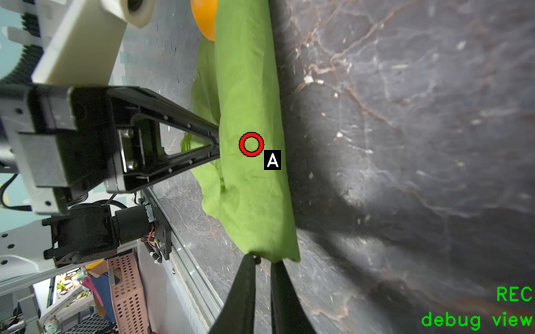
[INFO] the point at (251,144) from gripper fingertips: 6 cm
